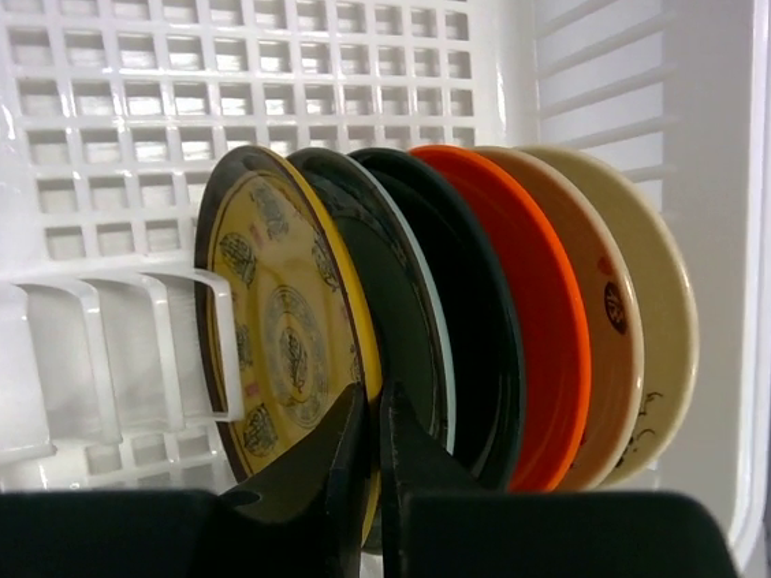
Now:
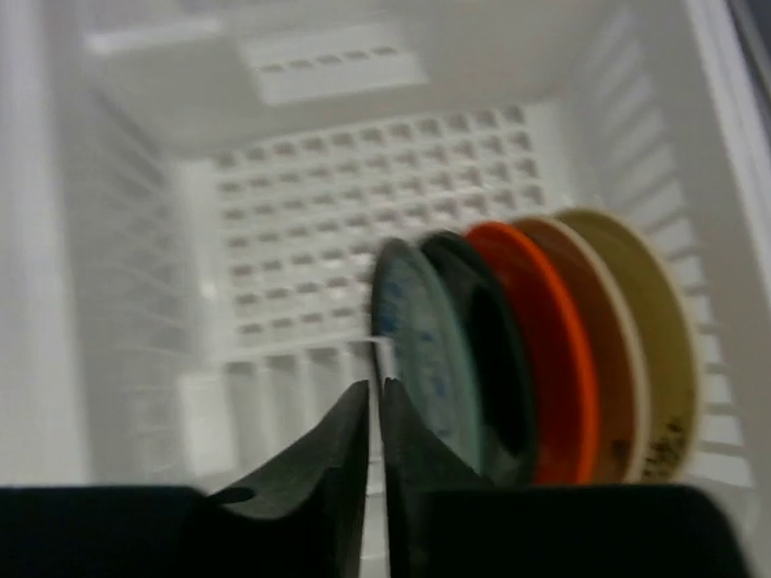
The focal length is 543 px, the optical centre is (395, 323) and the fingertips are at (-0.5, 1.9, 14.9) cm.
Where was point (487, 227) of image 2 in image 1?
[444, 152]
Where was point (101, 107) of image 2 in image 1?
out of view
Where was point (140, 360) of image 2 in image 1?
out of view
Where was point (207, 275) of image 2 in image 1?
out of view
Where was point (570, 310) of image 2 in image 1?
[572, 279]
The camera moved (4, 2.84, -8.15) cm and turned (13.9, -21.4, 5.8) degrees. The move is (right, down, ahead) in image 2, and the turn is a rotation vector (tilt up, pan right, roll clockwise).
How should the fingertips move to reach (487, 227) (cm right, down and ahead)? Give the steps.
Same point in image 1: (444, 152)
Lens distortion: small
With the camera's turn undone = (444, 152) rotated by (-13.9, 21.4, -5.8) degrees = (646, 265)
Parallax in x = 646 − 487 = 159 px
Pixels from centre = 646 − 395 = 251 px
Depth = (focal length × move right − pixels from centre × move ahead) ÷ parallax = (543 × 4 − 251 × (-8.15)) ÷ 159 = (2172 − (-2045.65)) ÷ 159 = 4217.65 ÷ 159 = 26.5 cm
Right of the camera = (x − centre x) × depth ÷ focal length = (487 − 395) × 26.5 ÷ 543 = 4.5 cm
Down from the camera = (y − centre y) × depth ÷ focal length = (227 − 323) × 26.5 ÷ 543 = -4.7 cm
Offset = (right, down, depth) − fingertips = (4.5, -4.7, 26.5) − (-0.5, 1.9, 14.9) = (5.0, -6.6, 11.6) cm
Between the fingers? no
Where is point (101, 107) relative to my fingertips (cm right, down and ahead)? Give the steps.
Same point in image 1: out of view, so can't triangulate
Estimated depth ≈ 26.9 cm
Right of the camera ≈ -14.7 cm
Down from the camera ≈ -10.9 cm
Offset = (right, down, depth) − fingertips = (-14.7, -10.9, 26.9) − (-0.5, 1.9, 14.9) = (-14.2, -12.8, 12.0) cm
Between the fingers? no
